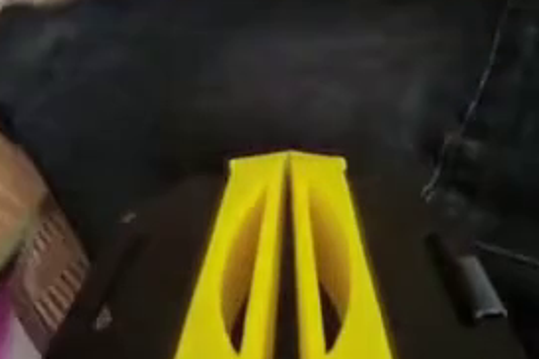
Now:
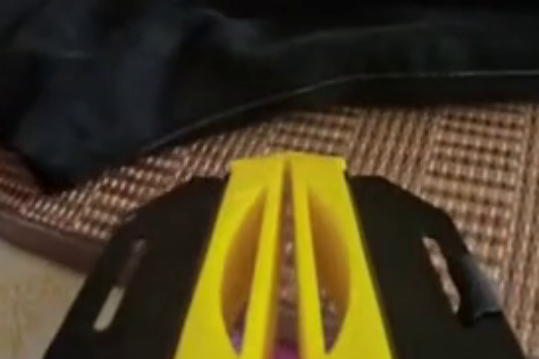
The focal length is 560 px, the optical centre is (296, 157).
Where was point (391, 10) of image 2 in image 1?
out of view
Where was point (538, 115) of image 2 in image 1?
out of view
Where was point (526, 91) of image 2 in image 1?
out of view
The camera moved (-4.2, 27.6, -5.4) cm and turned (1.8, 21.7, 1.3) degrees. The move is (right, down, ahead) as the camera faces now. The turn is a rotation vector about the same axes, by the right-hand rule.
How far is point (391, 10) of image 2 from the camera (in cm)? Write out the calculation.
In image 1: out of view, so can't triangulate
Depth ≈ 47.6 cm
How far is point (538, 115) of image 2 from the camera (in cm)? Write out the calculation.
In image 1: out of view, so can't triangulate
Depth ≈ 43.6 cm
